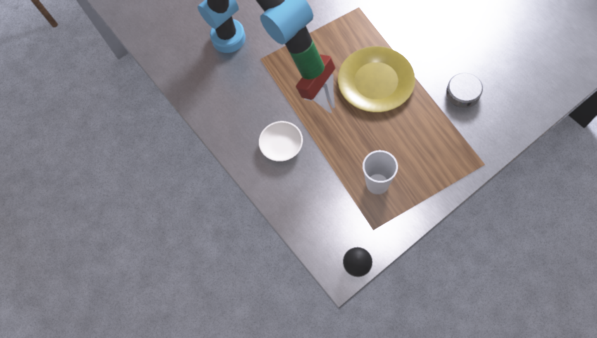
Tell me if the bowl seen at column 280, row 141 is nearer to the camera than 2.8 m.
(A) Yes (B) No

(A)

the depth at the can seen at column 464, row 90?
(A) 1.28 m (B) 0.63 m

(A)

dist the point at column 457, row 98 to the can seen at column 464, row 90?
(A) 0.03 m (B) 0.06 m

(A)

